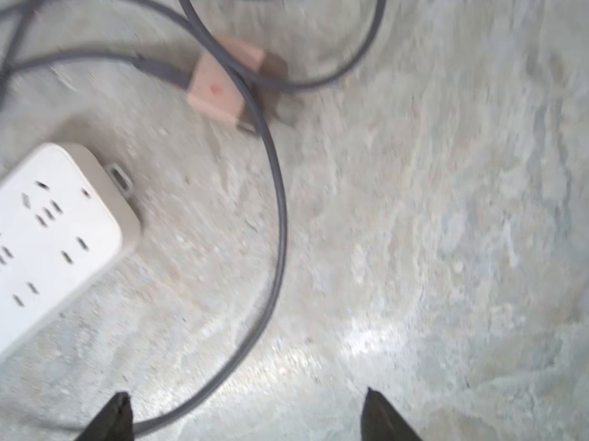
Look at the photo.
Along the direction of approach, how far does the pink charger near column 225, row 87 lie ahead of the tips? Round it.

Around 14 cm.

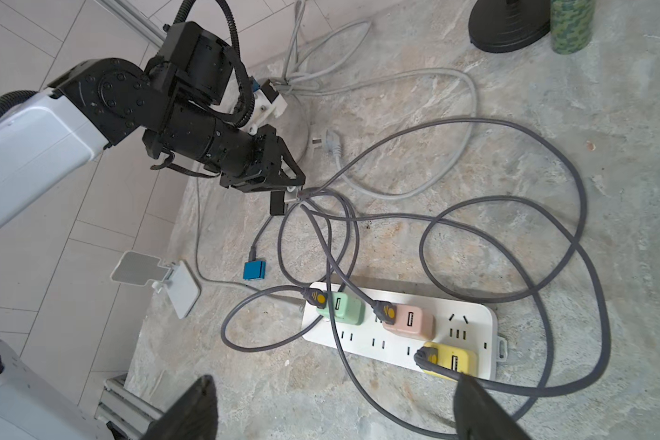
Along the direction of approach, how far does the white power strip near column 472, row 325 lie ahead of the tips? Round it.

Around 17 cm.

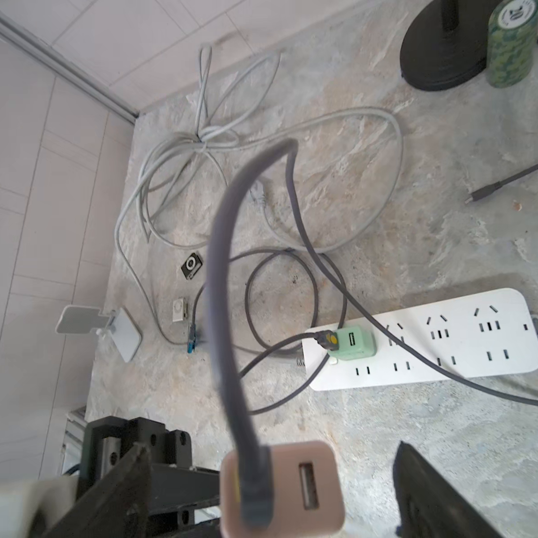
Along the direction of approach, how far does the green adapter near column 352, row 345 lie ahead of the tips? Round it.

Around 20 cm.

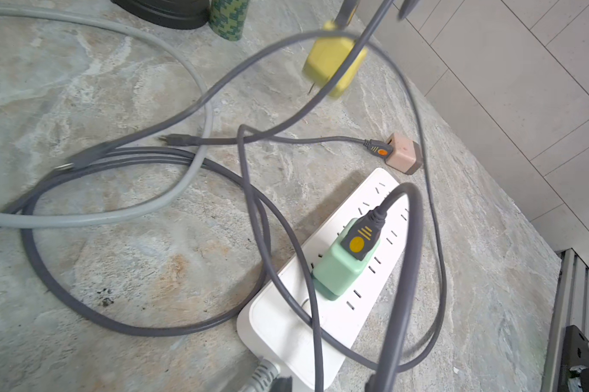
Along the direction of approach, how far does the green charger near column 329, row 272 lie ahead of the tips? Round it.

Around 10 cm.

